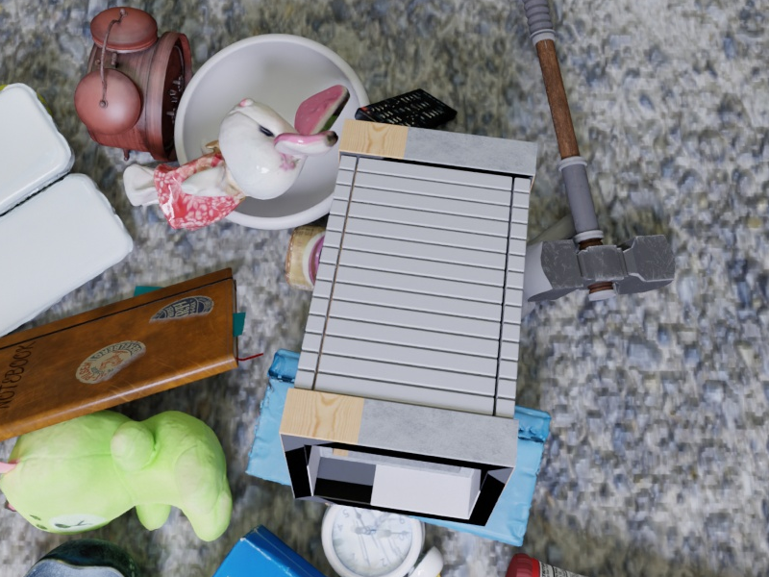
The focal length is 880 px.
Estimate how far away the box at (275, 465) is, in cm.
73.2
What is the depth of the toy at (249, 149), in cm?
71.6
